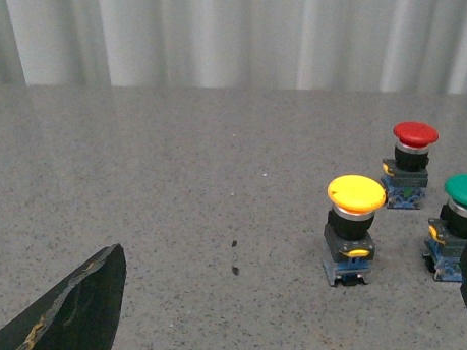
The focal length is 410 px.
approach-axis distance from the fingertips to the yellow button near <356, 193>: 149 mm
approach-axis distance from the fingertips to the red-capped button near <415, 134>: 245 mm
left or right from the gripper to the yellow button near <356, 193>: right
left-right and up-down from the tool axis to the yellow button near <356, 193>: right: 63 mm; down: 81 mm
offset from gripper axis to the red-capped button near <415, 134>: right: 138 mm; down: 82 mm
